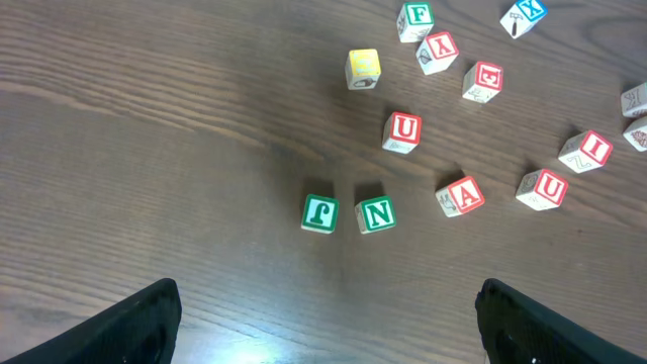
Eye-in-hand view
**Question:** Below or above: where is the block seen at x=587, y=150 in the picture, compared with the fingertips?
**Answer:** above

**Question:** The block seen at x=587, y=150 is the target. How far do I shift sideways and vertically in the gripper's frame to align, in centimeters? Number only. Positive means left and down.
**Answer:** -28.0, 4.9

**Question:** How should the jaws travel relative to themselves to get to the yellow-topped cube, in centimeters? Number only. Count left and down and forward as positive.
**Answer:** -3.9, -2.9, 29.3

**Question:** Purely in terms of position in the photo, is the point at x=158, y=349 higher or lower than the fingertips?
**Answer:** lower

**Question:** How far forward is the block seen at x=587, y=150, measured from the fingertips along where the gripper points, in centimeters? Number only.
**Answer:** 25.6

